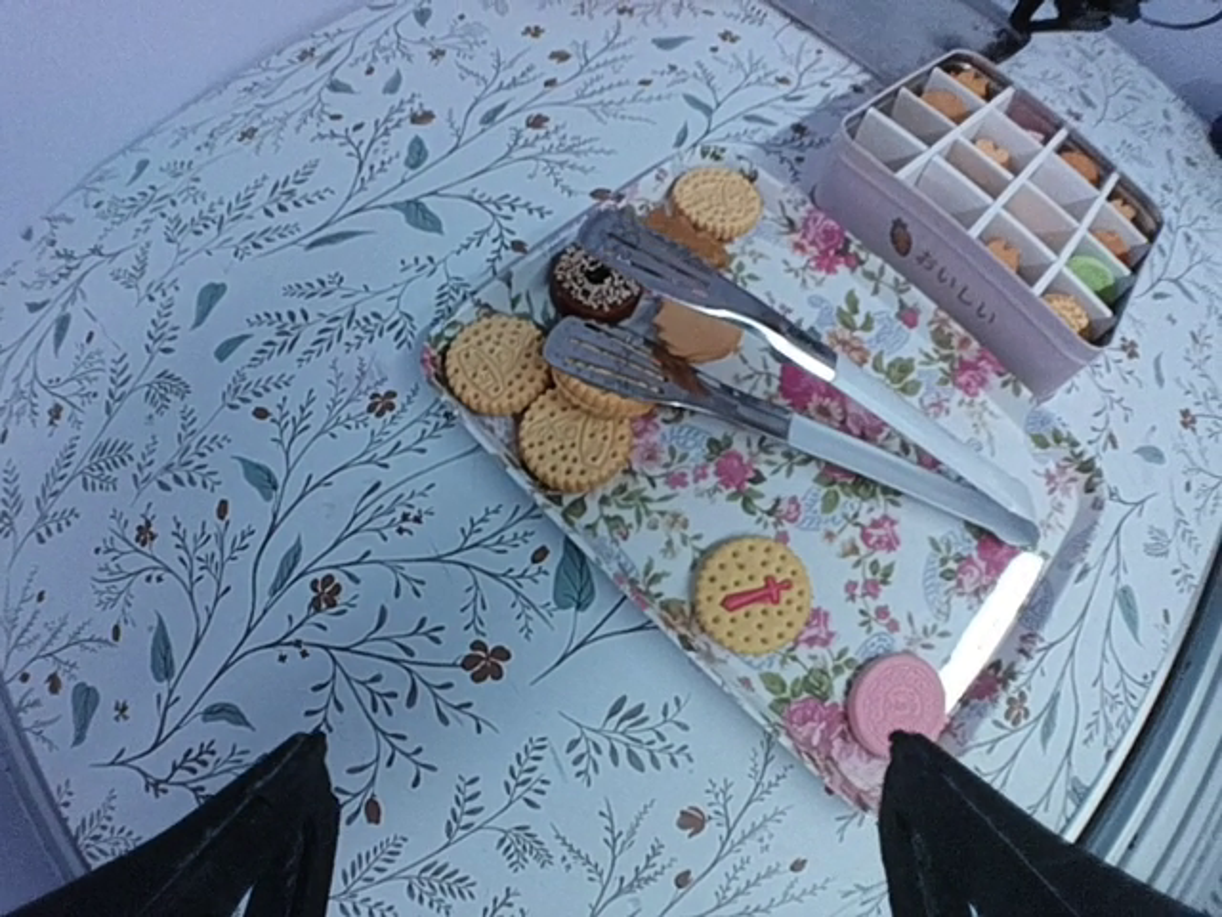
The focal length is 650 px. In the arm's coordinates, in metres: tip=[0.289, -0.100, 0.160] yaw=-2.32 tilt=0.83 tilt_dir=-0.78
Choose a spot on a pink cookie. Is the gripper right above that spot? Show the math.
Pink cookie: at (898, 692)
Going straight down, the gripper lands at: (595, 730)
Offset right in the picture ≈ 0.123 m
Offset up in the picture ≈ 0.008 m
Picture right, in the arm's axes = (cos(yaw), sin(yaw)) = (cos(-2.32), sin(-2.32)) = (-0.681, -0.732)
Picture up, in the arm's axes = (-sin(yaw), cos(yaw)) = (0.732, -0.681)
Move = offset right * picture right + offset up * picture up = 0.123 * (-0.681, -0.732) + 0.008 * (0.732, -0.681) = (-0.078, -0.095) m
New position = tip + move = (0.289, -0.100) + (-0.078, -0.095) = (0.211, -0.195) m
Length of the move = sqrt((-0.078)^2 + (-0.095)^2) = 0.123 m
Lined up (within 0.02 m)? 0.123 >= 0.02, so no
